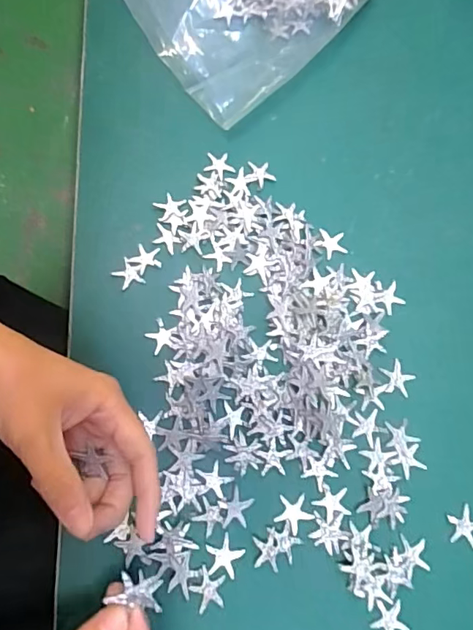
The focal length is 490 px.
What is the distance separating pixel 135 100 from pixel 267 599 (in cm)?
36.0

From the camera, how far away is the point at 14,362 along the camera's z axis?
0.241 m

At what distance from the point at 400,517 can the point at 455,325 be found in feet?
0.448

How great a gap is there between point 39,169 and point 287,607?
98.2cm

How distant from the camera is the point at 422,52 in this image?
1.349 ft

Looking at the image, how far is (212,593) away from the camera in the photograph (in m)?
0.332

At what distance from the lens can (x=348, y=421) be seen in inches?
14.27

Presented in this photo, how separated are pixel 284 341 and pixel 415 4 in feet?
1.043

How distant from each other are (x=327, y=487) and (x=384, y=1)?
0.390 meters

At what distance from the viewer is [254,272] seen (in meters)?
0.361

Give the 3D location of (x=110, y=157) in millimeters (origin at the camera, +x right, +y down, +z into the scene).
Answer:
(-104, -132, 362)

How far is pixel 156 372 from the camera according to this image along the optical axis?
342mm

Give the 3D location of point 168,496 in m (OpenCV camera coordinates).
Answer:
(-0.050, 0.106, 0.331)

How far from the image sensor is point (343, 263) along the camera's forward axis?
375 mm

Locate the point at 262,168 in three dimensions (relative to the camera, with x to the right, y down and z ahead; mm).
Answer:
(15, -122, 373)

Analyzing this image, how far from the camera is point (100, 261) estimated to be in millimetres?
342

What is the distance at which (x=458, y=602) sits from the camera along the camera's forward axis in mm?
364

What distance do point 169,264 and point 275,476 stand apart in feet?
0.516
